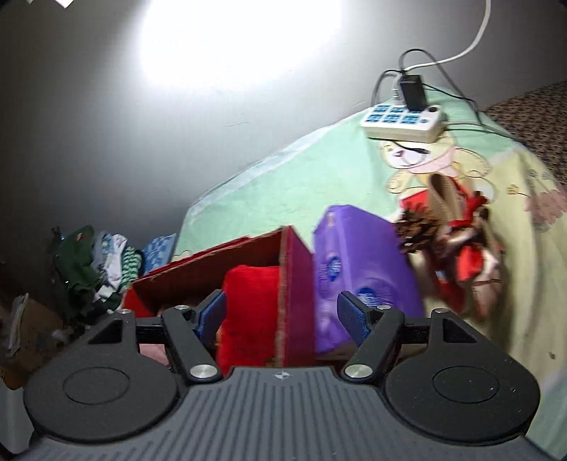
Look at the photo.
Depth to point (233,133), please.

about 59.4 cm

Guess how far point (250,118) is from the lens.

about 56.9 cm

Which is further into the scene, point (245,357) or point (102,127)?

point (102,127)

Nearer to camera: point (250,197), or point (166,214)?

point (250,197)

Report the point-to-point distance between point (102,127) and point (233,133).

about 36.5 cm

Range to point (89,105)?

about 48.9 cm

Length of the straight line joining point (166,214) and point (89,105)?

about 40.5 cm

